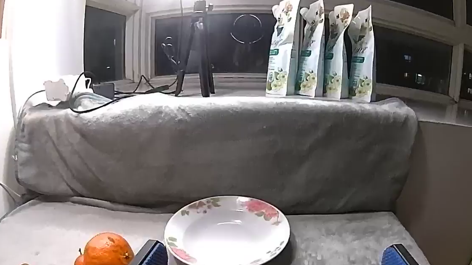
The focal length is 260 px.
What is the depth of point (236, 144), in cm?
39.9
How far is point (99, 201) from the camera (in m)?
0.434
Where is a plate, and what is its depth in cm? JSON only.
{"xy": [225, 232], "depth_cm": 39.1}
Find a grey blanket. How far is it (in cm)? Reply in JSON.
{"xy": [305, 156], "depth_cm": 41.5}
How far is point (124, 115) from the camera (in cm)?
37.5
